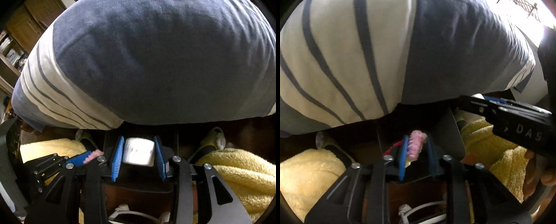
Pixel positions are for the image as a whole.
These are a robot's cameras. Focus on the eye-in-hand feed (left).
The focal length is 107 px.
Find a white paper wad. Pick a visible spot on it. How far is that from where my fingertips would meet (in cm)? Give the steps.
Where the fingertips would meet: at (138, 142), depth ≈ 12.9 cm
White paper wad: at (139, 151), depth ≈ 9.6 cm
Forward = object depth − fingertip depth = 9.6 − 12.9 = -3.3 cm
Right of the fingertips ≈ 0.0 cm
Down from the fingertips ≈ 0.0 cm
Distance = √(forward² + right² + down²) = √((-3.3)² + 0.0² + 0.0²) = 3.3 cm
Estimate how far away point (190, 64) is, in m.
0.075
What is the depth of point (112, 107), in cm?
16.0
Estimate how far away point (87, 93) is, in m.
0.128
